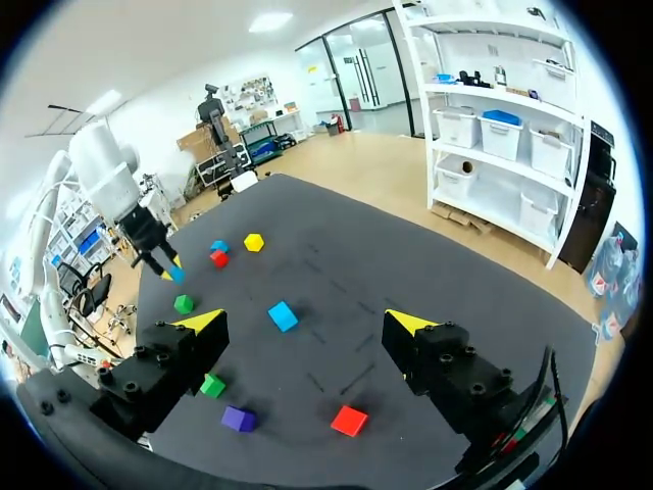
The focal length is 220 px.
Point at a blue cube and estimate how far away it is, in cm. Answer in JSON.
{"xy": [282, 315], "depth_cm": 30.8}
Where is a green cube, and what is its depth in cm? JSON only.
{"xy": [214, 387], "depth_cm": 23.7}
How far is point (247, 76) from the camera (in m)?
3.213
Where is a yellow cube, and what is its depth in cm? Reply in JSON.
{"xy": [255, 242], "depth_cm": 49.1}
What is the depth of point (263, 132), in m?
3.989
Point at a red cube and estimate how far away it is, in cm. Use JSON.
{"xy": [357, 418], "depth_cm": 16.8}
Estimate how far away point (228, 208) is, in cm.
75.3
